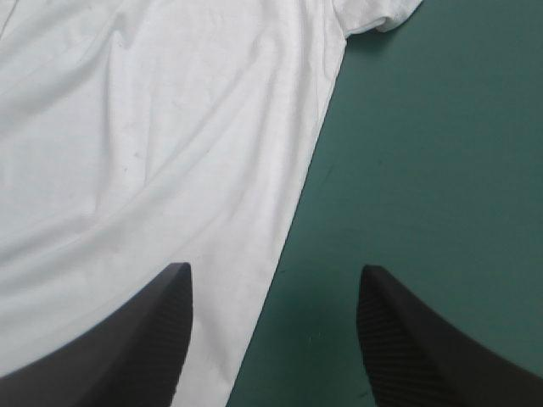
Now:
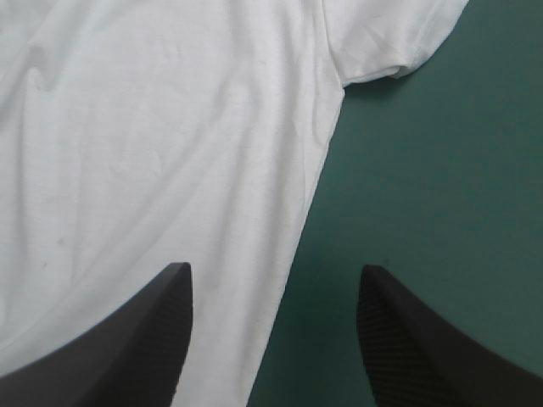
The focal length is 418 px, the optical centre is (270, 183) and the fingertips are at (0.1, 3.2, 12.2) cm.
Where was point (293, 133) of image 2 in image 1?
[308, 70]
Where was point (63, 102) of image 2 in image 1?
[138, 55]
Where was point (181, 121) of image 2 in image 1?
[225, 67]
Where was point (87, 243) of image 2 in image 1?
[156, 155]
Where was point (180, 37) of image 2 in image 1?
[223, 8]
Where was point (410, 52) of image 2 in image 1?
[392, 8]
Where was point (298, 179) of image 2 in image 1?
[313, 102]
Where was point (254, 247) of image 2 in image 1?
[280, 153]
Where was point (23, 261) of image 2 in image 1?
[108, 168]
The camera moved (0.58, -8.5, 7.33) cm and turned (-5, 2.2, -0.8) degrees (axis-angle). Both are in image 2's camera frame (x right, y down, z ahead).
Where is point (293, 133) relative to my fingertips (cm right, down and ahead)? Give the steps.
Match in image 1: (308, 70)
Lens distortion: small
Without the rotation = (308, 70) rotated by (5, -2.2, 0.8) degrees = (295, 31)
Shift in y = 31 − 133 = -102 px
Pixels from centre = 31 − 183 = -152 px
Depth = (focal length × move down − pixels from centre × move ahead) / shift = (418 × (-8.5) − (-152) × 7.33) / (-102) = (-3553 − (-1114.16)) / (-102) = -2438.84 / (-102) = 23.9 cm
Right of the camera = (x − centre x) × depth / focal length = (293 − 270) × 23.9 / 418 = 1.3 cm
Down from the camera = (y − centre y) × depth / focal length = (133 − 183) × 23.9 / 418 = -2.9 cm
Offset = (right, down, depth) − fingertips = (1.3, -2.9, 23.9) − (0.1, 3.2, 12.2) = (1.2, -6.1, 11.7) cm
If I closed now, would that point be between the fingertips? no
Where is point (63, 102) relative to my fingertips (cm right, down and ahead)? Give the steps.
Match in image 1: (138, 55)
Lens distortion: small
Without the rotation = (138, 55) rotated by (5, -2.2, 0.8) degrees = (118, 10)
Shift in y = 10 − 102 = -92 px
Pixels from centre = 10 − 183 = -173 px
Depth = (focal length × move down − pixels from centre × move ahead) / shift = (418 × (-8.5) − (-173) × 7.33) / (-92) = (-3553 − (-1268.09)) / (-92) = -2284.91 / (-92) = 24.8 cm
Right of the camera = (x − centre x) × depth / focal length = (63 − 270) × 24.8 / 418 = -12.3 cm
Down from the camera = (y − centre y) × depth / focal length = (102 − 183) × 24.8 / 418 = -4.8 cm
Offset = (right, down, depth) − fingertips = (-12.3, -4.8, 24.8) − (0.1, 3.2, 12.2) = (-12.4, -8.0, 12.6) cm
If I closed now, would that point be between the fingertips? no
